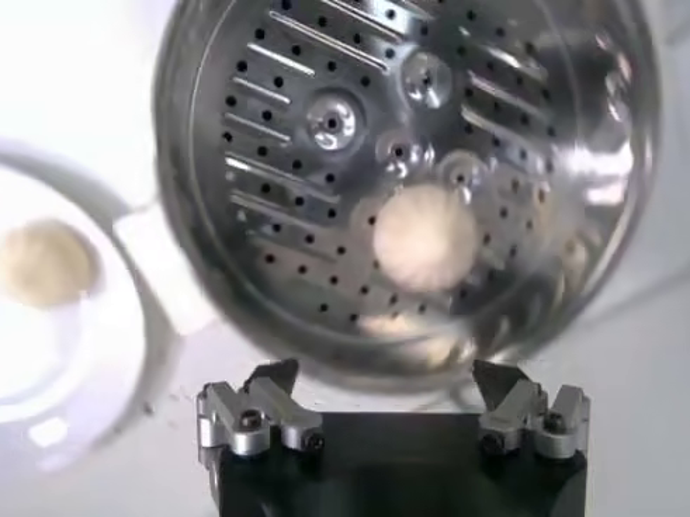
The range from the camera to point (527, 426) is 0.15 metres.
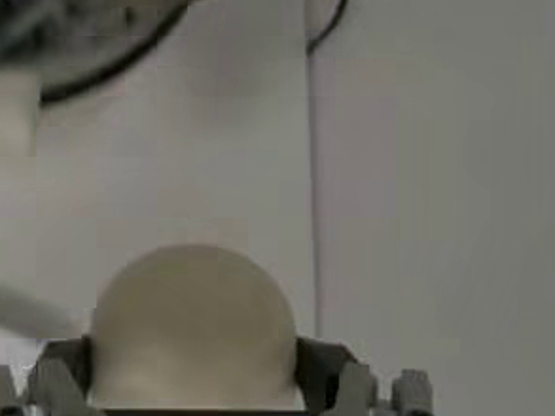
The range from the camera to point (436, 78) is 0.43 metres.
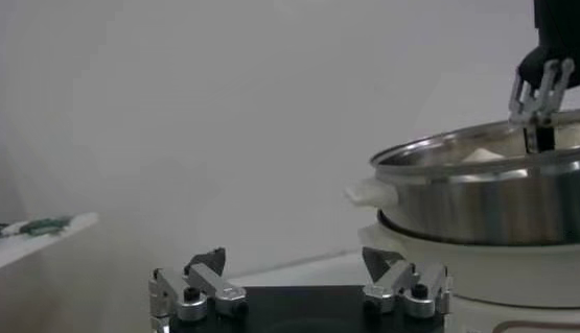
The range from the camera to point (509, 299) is 0.31 metres.
